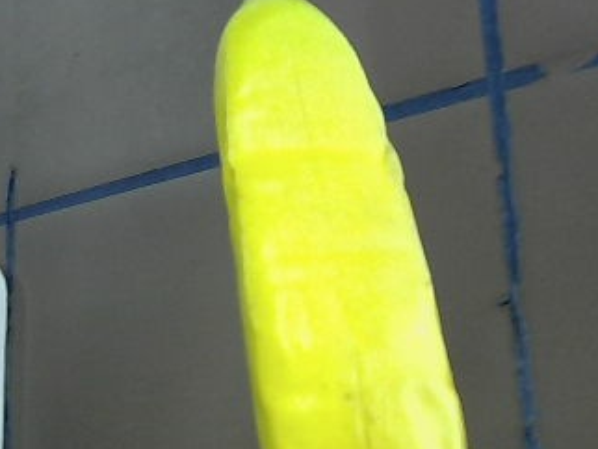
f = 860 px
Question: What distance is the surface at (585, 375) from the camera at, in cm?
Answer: 38.8 centimeters.

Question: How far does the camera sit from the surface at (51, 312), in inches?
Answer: Depth: 24.5 inches.

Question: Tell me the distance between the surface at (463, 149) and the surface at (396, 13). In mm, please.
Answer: Roughly 93 millimeters.

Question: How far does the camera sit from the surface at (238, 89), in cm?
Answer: Roughly 14.8 centimeters.

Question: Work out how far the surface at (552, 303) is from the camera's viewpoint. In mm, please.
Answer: It's about 403 millimeters away.

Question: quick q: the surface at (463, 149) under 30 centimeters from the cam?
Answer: No

